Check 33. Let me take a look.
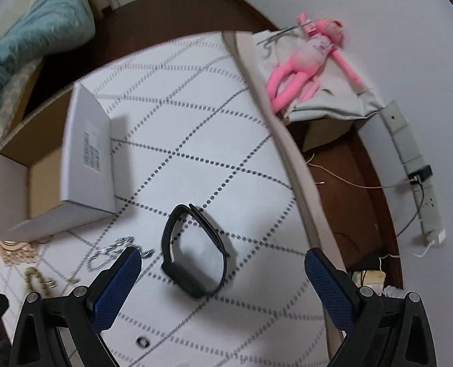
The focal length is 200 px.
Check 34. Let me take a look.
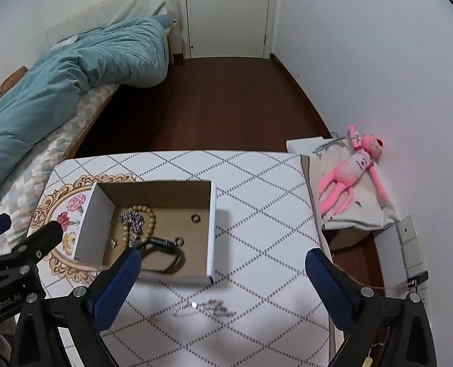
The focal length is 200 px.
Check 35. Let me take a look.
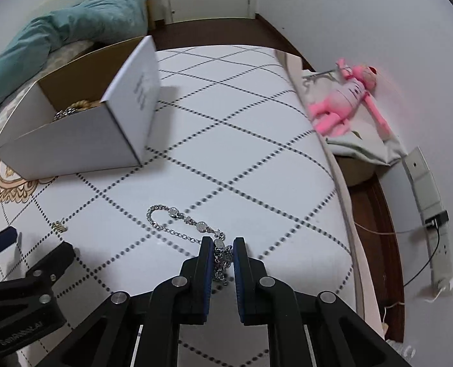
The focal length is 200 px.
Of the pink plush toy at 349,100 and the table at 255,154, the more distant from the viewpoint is the pink plush toy.
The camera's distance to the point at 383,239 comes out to 51.9 cm.
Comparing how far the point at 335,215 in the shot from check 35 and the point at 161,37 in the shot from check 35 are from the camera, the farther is the point at 161,37 in the shot from check 35.
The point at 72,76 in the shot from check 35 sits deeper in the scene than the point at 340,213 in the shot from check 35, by 2.2 cm.
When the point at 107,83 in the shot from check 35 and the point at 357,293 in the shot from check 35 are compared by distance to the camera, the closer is the point at 357,293 in the shot from check 35.
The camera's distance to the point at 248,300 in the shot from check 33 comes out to 14.2 cm.
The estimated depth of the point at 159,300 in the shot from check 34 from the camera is 22.1 cm.
